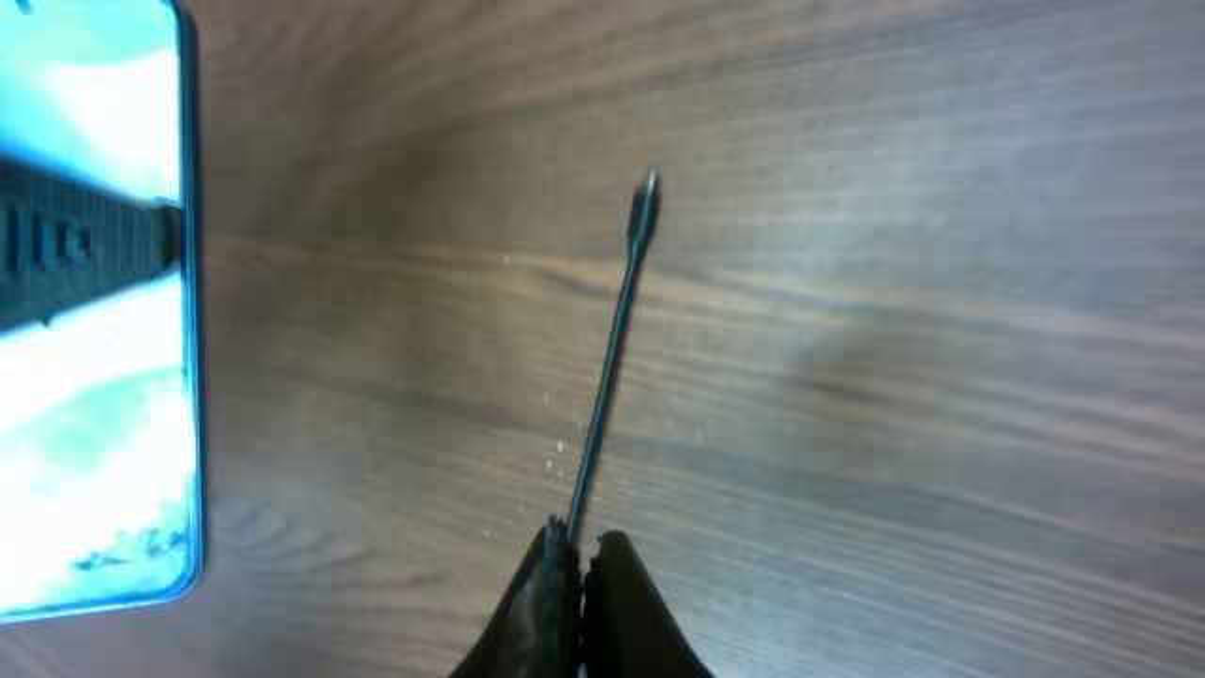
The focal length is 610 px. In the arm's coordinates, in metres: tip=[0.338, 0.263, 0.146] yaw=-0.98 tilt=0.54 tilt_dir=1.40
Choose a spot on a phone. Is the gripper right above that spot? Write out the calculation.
Phone: pixel (102, 432)
Where the gripper would land: (760, 403)
Gap right in the image: about -0.133 m
Gap up in the image: about 0.008 m, after correcting for the viewing angle (in raw pixels, the point is below the landing spot)
Image right, in the arm's axes = (cos(yaw), sin(yaw)) = (cos(-0.98), sin(-0.98)) = (0.557, -0.830)
Image up, in the arm's axes = (-sin(yaw), cos(yaw)) = (0.830, 0.557)
Move = gap right * image right + gap up * image up = -0.133 * (0.557, -0.830) + 0.008 * (0.830, 0.557) = (-0.067, 0.115) m
New position = tip + move = (0.338, 0.263) + (-0.067, 0.115) = (0.271, 0.378) m
Length of the move = sqrt((-0.067)^2 + 0.115^2) = 0.133 m
Lined up (within 0.02 m)? 0.133 >= 0.02, so no
